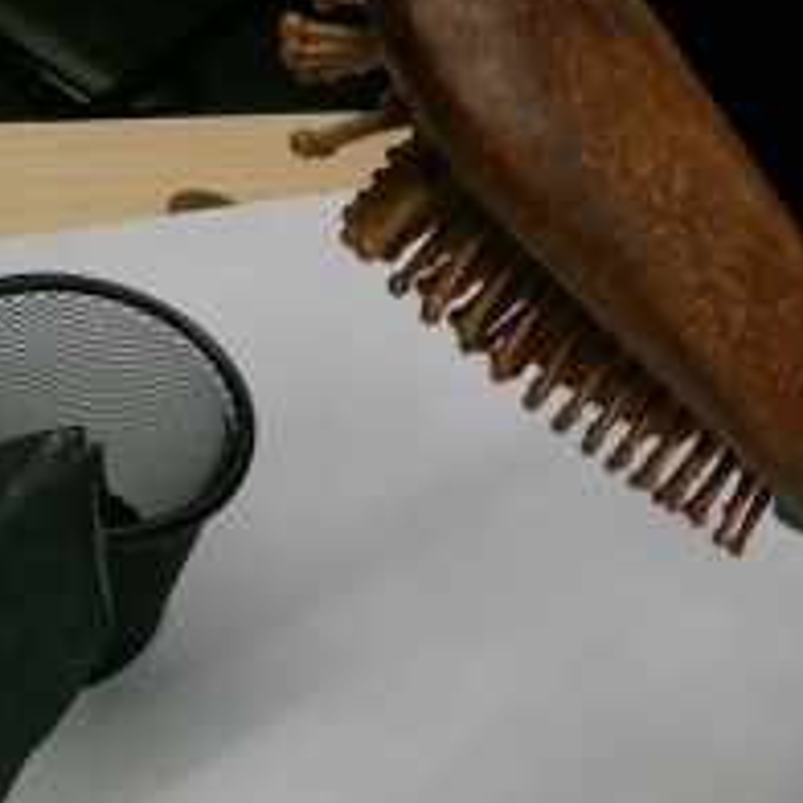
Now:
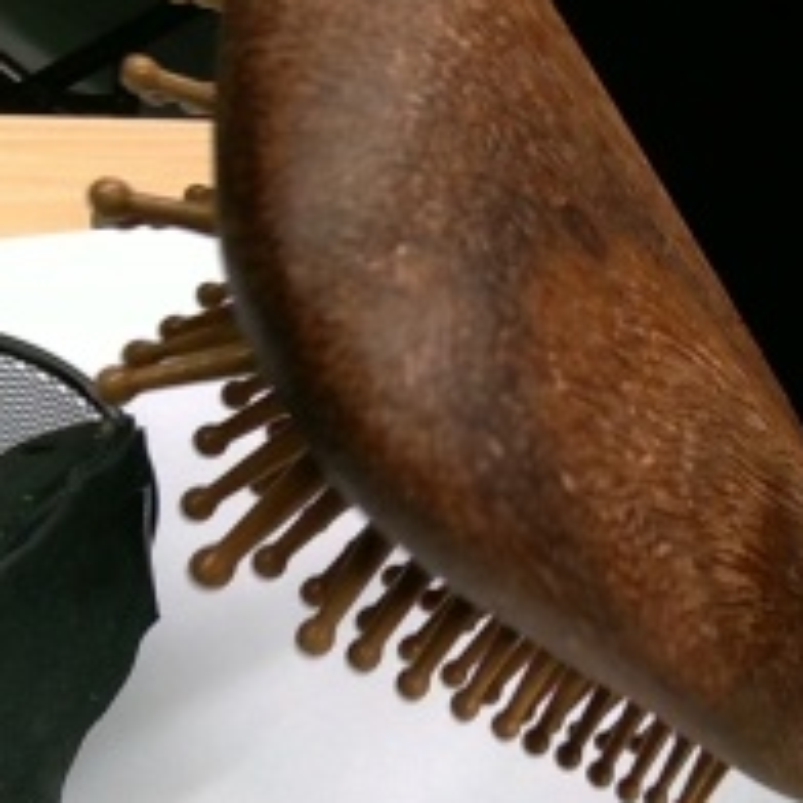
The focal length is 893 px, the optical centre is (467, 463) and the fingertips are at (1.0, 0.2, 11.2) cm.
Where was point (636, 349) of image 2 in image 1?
[635, 99]
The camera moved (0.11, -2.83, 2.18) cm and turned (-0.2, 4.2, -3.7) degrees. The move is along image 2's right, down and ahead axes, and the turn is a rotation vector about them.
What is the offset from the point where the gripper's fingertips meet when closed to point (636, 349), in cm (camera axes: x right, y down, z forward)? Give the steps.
Match in image 1: (635, 99)
Lens distortion: small
Without the rotation = (635, 99) rotated by (0.2, -4.2, 3.7) degrees = (591, 109)
Shift in y = 109 - 349 = -240 px
Pixels from centre = 109 - 463 = -354 px
Depth = (focal length * move down - pixels from centre * move ahead) / shift = (893 * (-2.83) - (-354) * 2.18) / (-240) = (-2527.19 - (-771.72)) / (-240) = -1755.47 / (-240) = 7.3 cm
Right of the camera = (x - centre x) * depth / focal length = (636 - 467) * 7.3 / 893 = 1.4 cm
Down from the camera = (y - centre y) * depth / focal length = (349 - 463) * 7.3 / 893 = -0.9 cm
Offset = (right, down, depth) - fingertips = (1.4, -0.9, 7.3) - (1.0, 0.2, 11.2) = (0.4, -1.1, -3.9) cm
Would the fingertips close on that exact spot? no
